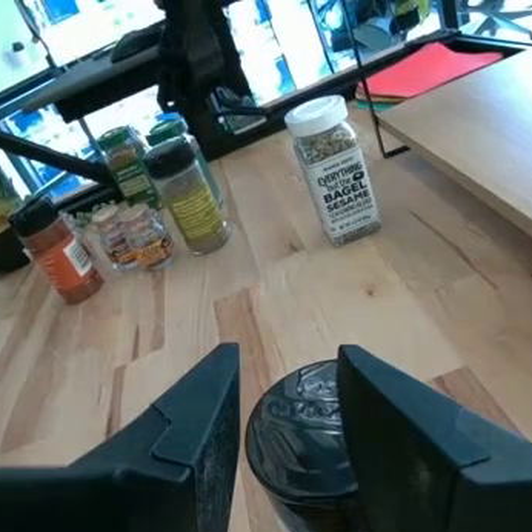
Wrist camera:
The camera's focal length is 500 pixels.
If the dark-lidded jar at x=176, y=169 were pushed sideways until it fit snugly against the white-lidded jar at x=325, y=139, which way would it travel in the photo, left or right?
right
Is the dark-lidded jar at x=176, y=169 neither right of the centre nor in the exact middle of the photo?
yes
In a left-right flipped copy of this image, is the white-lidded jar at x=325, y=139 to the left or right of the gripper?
left
